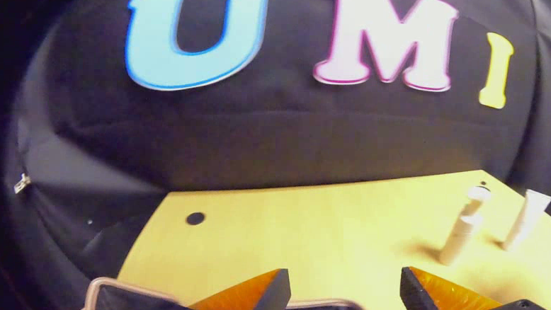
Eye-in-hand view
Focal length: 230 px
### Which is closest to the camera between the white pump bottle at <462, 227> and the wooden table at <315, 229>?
white pump bottle

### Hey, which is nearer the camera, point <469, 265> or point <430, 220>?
point <469, 265>

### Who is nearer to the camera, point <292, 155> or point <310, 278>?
point <310, 278>

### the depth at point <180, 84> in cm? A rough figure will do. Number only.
45

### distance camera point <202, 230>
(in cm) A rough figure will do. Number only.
48

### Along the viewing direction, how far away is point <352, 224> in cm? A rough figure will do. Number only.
44

